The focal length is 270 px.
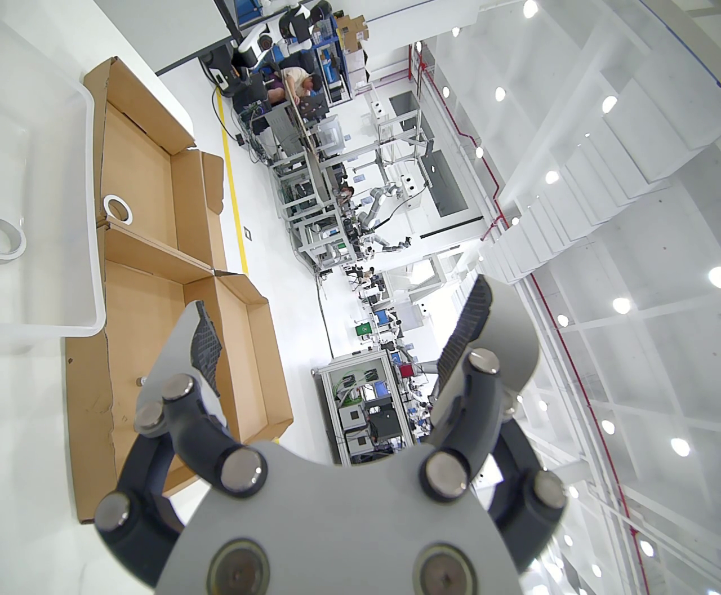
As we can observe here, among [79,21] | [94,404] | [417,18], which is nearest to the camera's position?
[94,404]

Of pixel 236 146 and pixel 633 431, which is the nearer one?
pixel 236 146

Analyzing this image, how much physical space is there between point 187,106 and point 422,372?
3.57 meters

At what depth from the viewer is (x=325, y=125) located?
365.2cm

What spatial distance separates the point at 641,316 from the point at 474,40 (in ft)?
15.79

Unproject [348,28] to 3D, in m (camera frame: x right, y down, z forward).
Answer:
(0.005, -3.463, 3.454)

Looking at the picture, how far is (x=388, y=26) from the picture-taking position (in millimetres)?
3579

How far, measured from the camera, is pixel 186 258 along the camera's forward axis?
445 mm

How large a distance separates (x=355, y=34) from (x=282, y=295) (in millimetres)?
3674

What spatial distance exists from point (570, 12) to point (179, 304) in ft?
15.27

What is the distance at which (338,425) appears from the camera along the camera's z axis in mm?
2872

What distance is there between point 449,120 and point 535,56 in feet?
7.80

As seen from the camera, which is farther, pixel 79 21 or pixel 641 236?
pixel 641 236

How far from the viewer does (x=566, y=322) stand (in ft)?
14.79

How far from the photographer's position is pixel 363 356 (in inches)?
119.27

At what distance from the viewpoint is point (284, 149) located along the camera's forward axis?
388.2cm

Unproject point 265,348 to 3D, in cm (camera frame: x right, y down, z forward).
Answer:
(-21.6, 15.9, 69.4)

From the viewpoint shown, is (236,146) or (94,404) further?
(236,146)

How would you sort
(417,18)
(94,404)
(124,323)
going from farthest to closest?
1. (417,18)
2. (124,323)
3. (94,404)

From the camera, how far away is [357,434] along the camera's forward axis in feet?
9.38

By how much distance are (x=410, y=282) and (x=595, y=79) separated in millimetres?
4305

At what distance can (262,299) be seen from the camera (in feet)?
2.33

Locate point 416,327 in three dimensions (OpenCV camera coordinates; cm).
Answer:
(149.0, 92.2, 602.3)
